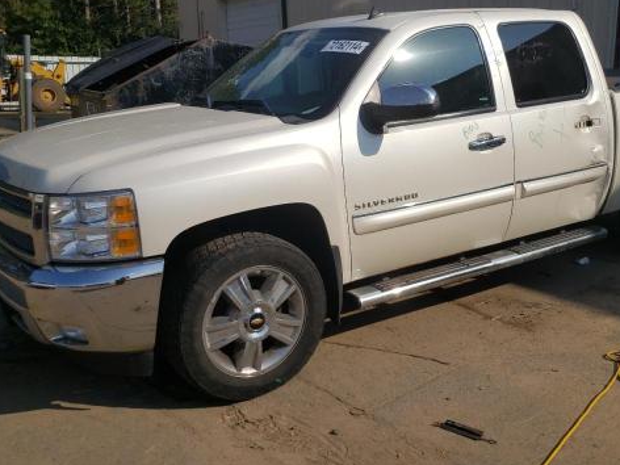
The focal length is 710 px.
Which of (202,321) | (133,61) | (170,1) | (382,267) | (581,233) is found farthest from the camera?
(170,1)

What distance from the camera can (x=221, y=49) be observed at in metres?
8.58

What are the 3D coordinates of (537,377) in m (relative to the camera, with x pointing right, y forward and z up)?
(1.26, 3.91, -0.81)

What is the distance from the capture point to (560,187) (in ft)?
15.5

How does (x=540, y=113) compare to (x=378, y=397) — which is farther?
(x=540, y=113)

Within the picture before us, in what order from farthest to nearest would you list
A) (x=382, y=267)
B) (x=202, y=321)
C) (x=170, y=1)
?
(x=170, y=1) > (x=382, y=267) > (x=202, y=321)

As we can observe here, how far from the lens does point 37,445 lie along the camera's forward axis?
344cm

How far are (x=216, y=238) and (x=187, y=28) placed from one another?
655 inches

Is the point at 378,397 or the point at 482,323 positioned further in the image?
the point at 482,323

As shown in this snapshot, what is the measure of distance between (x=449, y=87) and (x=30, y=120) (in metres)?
6.40

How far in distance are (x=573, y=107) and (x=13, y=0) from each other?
33.4 metres

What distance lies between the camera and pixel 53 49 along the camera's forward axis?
3736 centimetres

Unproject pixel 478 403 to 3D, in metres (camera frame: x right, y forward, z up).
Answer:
(0.87, 3.65, -0.88)

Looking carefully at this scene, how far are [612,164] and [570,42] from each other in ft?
3.09

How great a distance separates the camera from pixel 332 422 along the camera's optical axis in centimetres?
355

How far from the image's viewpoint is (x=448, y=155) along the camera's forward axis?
4.13 meters

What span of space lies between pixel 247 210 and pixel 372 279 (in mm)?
1128

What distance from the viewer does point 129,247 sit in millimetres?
3273

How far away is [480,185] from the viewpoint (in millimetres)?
4314

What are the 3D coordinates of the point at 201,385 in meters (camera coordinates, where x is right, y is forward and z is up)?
(-0.53, 3.57, -0.75)

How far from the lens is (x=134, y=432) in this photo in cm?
351

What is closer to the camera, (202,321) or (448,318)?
(202,321)

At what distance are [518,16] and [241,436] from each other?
3.19 metres
